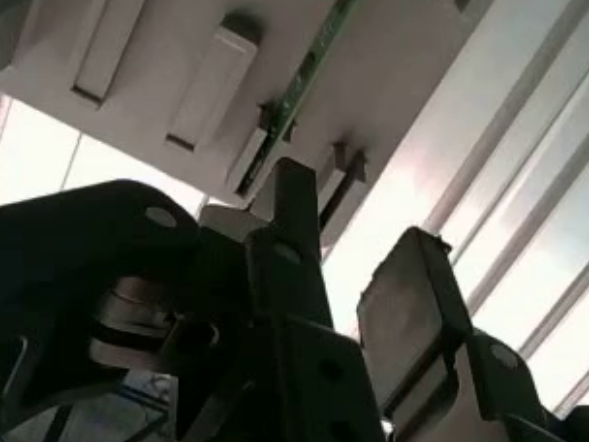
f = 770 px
Euclidean distance pixel x=123, y=223 to pixel x=425, y=88 (millimetres): 236
pixel x=99, y=134 depth from viewpoint (millimetres): 339
nearer of pixel x=177, y=10 and pixel x=481, y=249: pixel x=177, y=10
depth of pixel x=93, y=223 (millimetres): 105
camera proximity pixel x=425, y=88 vs pixel x=123, y=223: pixel x=123, y=223
sensor-to-pixel x=357, y=136 distance (millimetres): 334
3D distance between pixel x=99, y=134 and pixel x=177, y=10 (millimetres): 65
